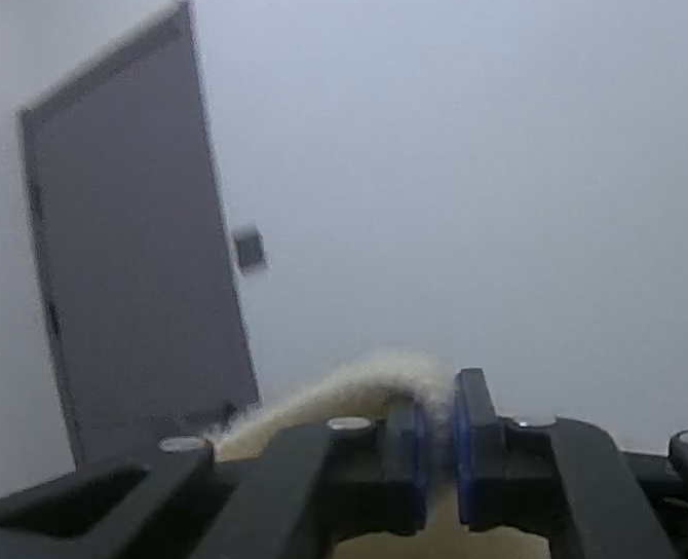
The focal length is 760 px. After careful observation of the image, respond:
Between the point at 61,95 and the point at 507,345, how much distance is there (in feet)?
5.14

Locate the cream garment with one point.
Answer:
[339, 395]

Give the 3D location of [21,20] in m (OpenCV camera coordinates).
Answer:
(-1.113, -0.844, 2.310)

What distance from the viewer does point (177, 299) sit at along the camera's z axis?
1.93 meters

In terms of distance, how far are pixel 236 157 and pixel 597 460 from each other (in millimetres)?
1708

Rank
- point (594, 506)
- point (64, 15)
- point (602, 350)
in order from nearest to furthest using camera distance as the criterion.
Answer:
1. point (594, 506)
2. point (602, 350)
3. point (64, 15)

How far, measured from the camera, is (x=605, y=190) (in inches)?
49.09

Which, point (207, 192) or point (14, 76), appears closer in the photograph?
point (207, 192)

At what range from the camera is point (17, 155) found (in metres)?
2.40

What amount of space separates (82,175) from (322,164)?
2.967ft

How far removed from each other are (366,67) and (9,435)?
1.59 m

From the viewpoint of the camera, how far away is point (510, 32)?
1318 millimetres

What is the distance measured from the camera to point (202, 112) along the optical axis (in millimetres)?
1805

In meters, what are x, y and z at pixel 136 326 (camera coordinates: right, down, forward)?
(-0.573, 0.133, 2.046)

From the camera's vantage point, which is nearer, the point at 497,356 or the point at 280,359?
the point at 497,356

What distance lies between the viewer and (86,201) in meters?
2.13

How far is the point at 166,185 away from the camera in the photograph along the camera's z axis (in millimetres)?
1911

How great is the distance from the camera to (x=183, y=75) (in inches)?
72.31

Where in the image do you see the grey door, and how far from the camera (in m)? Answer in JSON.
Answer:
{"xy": [144, 237], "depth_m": 1.988}
